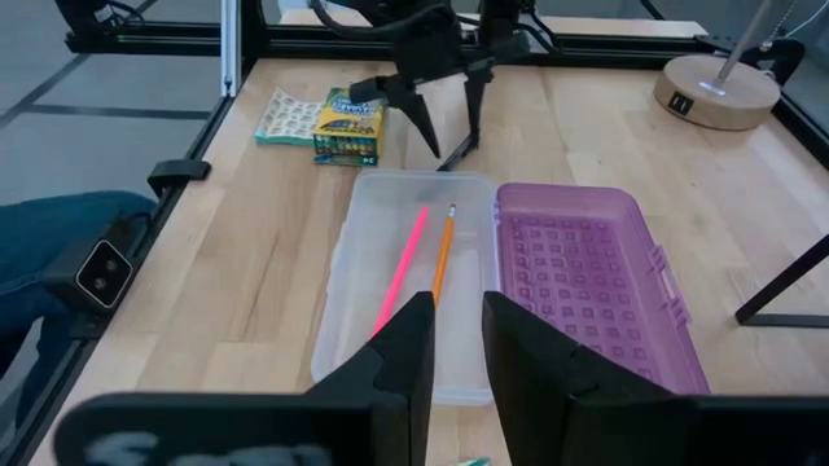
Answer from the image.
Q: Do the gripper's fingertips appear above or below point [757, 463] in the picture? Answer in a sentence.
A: The gripper's fingertips appear above point [757, 463] in the picture.
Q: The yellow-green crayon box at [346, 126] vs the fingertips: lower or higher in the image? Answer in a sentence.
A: In the image, the yellow-green crayon box at [346, 126] appears higher than the fingertips.
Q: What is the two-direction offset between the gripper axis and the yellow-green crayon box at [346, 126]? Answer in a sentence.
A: Depth aside, aligning with the yellow-green crayon box at [346, 126] needs a move of 9.0 centimeters left and 0.5 centimeters up.
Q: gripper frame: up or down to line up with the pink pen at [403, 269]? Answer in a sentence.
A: In the end effector's frame, the vertical direction toward the pink pen at [403, 269] is down.
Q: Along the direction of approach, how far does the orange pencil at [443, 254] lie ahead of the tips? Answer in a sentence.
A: The axial distance from the jaws to the orange pencil at [443, 254] is 25.5 centimeters.
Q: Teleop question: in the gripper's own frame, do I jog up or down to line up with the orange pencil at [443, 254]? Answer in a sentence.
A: In the tool frame, the vertical direction toward the orange pencil at [443, 254] is down.
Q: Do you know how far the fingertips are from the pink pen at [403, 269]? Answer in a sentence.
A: From the end effector fingertips to the pink pen at [403, 269] it is 26.4 centimeters.
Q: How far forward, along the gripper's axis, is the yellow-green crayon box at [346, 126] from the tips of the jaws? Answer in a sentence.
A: The along-axis distance from the fingertips to the yellow-green crayon box at [346, 126] works out to 38.6 centimeters.
